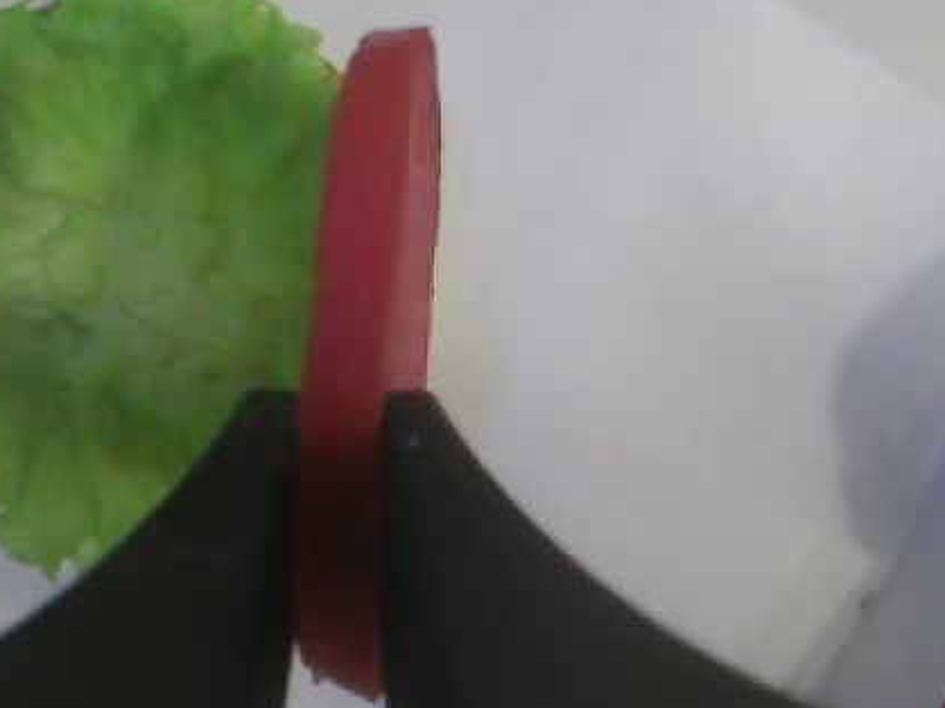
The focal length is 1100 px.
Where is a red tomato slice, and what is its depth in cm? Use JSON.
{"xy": [380, 261], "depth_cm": 10.6}
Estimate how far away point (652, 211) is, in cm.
21.7
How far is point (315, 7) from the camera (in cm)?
22.0
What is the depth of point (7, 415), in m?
0.217
